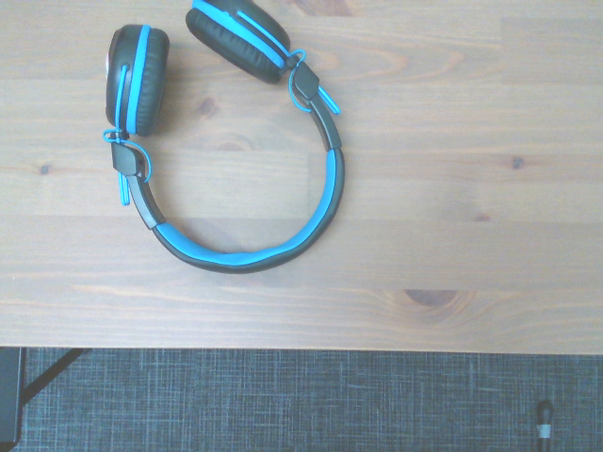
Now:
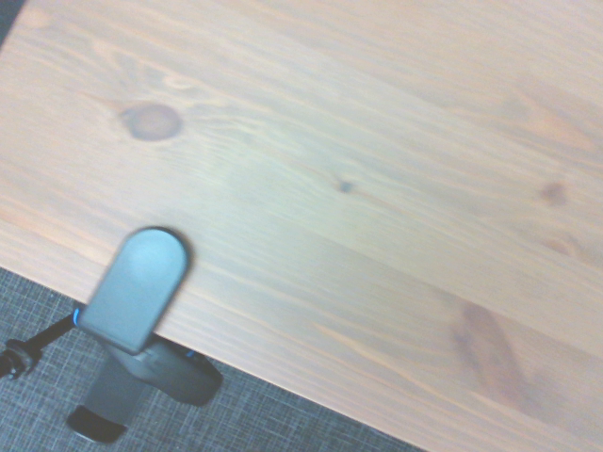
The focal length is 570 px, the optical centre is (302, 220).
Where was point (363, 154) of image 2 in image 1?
[46, 140]
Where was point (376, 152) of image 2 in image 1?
[55, 133]
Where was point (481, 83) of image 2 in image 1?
[112, 50]
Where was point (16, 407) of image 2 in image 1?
out of view
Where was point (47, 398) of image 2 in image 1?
out of view
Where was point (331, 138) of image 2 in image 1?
[20, 138]
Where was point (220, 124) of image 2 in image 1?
out of view
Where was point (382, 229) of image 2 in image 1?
[85, 188]
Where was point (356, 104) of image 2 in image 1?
[26, 105]
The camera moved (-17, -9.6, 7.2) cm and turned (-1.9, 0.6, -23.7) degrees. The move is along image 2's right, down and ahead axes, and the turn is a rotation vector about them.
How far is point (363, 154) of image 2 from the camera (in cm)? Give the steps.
In image 1: (46, 140)
Lens distortion: small
Without the rotation = (46, 140) rotated by (1.9, -0.6, 23.7) degrees = (95, 22)
Disparity in x = 95 - 363 = -268 px
Pixels from centre = 95 - 302 = -207 px
Depth = (focal length * move right - pixels from centre * move ahead) / disparity = (570 * (-17) - (-207) * 7.2) / (-268) = (-9690 - (-1490.4)) / (-268) = -8199.6 / (-268) = 30.6 cm
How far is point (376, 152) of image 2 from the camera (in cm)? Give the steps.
In image 1: (55, 133)
Lens distortion: small
Without the rotation = (55, 133) rotated by (1.9, -0.6, 23.7) degrees = (106, 19)
Disparity in x = 106 - 376 = -270 px
Pixels from centre = 106 - 302 = -196 px
Depth = (focal length * move right - pixels from centre * move ahead) / disparity = (570 * (-17) - (-196) * 7.2) / (-270) = (-9690 - (-1411.2)) / (-270) = -8278.8 / (-270) = 30.7 cm
